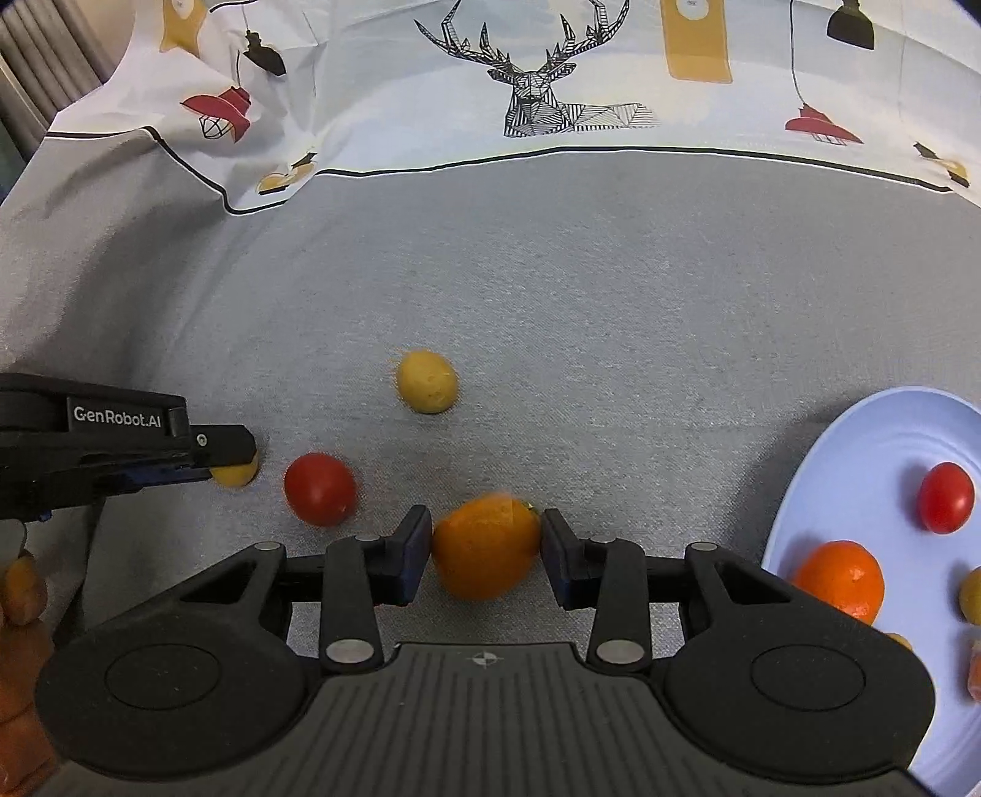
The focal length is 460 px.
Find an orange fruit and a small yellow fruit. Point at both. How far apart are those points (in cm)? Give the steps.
Orange fruit: pixel (485, 546), depth: about 12.8 cm
Small yellow fruit: pixel (427, 380), depth: about 20.1 cm
Difference in the image plane: about 5.8 cm
Depth difference = 20.1 - 12.8 = 7.3 cm
Straight-line distance = sqrt(difference in the image plane^2 + depth difference^2) = sqrt(5.8^2 + 7.3^2) = 9.3 cm
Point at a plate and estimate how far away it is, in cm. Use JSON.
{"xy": [856, 485], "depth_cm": 14.8}
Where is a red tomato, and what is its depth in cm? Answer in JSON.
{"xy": [318, 482], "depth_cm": 18.3}
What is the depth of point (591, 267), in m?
0.236
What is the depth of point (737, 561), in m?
0.080
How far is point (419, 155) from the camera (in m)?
0.318
